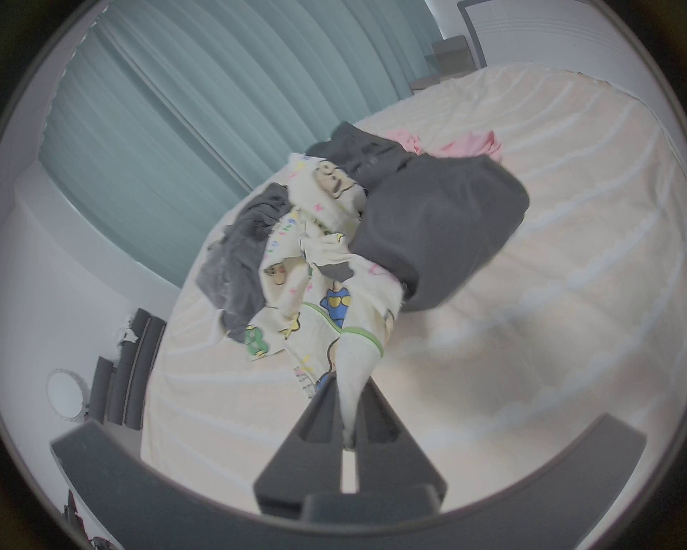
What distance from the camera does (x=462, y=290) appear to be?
0.488 feet

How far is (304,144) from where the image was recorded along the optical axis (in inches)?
41.26

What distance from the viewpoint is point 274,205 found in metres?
0.246

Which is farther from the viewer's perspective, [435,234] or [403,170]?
[403,170]

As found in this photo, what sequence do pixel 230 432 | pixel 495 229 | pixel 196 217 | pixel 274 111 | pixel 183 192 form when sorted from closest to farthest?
pixel 495 229
pixel 230 432
pixel 274 111
pixel 183 192
pixel 196 217

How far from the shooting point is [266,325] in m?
0.213

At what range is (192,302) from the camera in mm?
537

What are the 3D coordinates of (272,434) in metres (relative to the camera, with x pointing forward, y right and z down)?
(0.165, -0.082, 0.183)

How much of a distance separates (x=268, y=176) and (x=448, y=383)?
1.441 m

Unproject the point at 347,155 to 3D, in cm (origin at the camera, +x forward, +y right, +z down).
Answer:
(22.3, 0.6, -16.1)

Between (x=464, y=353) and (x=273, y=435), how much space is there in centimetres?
21.7

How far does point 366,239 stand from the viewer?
0.129m

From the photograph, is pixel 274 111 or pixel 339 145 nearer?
pixel 339 145

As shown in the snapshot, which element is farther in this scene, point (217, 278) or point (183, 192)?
point (183, 192)

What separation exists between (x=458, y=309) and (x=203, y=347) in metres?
0.475

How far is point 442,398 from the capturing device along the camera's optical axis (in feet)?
0.379

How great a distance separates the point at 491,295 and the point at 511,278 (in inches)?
1.04

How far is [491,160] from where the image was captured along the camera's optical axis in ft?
0.390

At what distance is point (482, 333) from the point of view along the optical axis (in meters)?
0.123

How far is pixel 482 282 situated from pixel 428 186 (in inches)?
3.82

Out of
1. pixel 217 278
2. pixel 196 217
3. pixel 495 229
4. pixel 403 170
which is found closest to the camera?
pixel 495 229

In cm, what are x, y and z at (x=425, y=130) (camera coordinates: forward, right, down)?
(35.5, 20.0, -35.1)

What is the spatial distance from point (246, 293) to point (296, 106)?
122.5 cm
